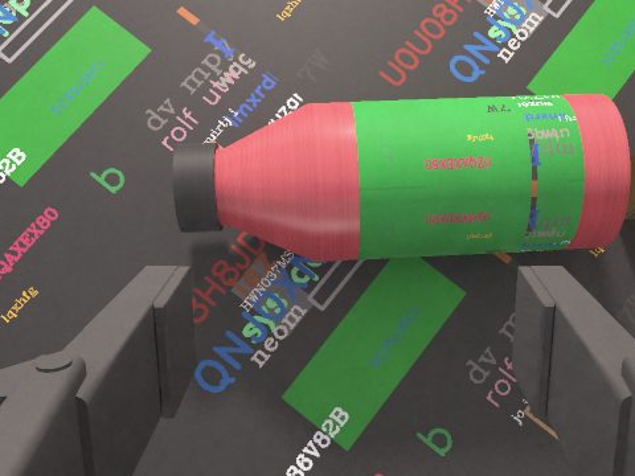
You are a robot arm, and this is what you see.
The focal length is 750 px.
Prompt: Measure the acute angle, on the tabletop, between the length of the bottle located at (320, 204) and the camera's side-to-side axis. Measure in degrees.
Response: 3 degrees

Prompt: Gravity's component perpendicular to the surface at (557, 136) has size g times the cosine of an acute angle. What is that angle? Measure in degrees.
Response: 8 degrees

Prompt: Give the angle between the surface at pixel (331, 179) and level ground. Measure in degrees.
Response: 15 degrees

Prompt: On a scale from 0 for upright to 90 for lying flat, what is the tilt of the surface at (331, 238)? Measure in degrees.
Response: 31 degrees

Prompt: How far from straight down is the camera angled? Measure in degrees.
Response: 13 degrees

